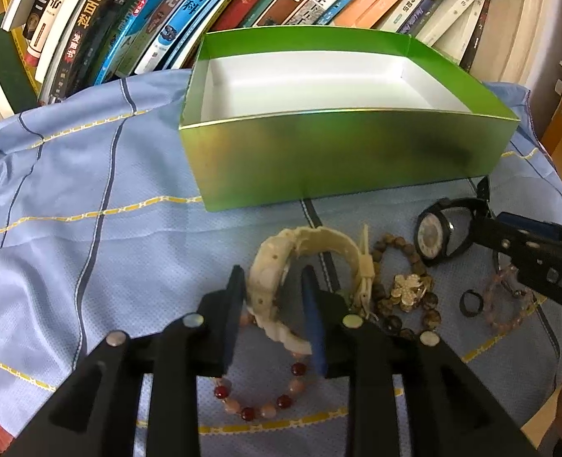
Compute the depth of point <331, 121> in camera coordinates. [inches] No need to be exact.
Around 5 inches.

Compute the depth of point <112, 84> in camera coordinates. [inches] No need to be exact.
Around 9 inches.

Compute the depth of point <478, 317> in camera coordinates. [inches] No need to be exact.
Around 5 inches.

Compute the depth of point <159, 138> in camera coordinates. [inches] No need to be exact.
Around 9 inches.

